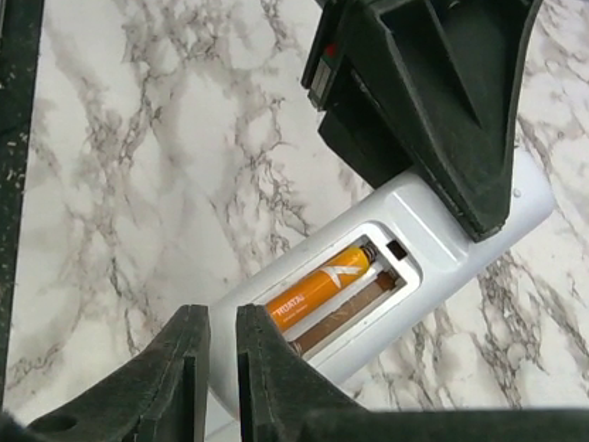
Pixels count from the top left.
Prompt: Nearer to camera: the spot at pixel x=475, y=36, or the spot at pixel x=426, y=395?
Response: The closer one is the spot at pixel x=475, y=36.

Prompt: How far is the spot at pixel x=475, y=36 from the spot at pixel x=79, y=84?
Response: About 35.7 cm, straight-line.

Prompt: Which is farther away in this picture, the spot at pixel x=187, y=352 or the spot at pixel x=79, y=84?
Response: The spot at pixel x=79, y=84, it's more distant.

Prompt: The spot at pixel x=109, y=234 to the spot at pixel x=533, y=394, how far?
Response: 36.0 cm

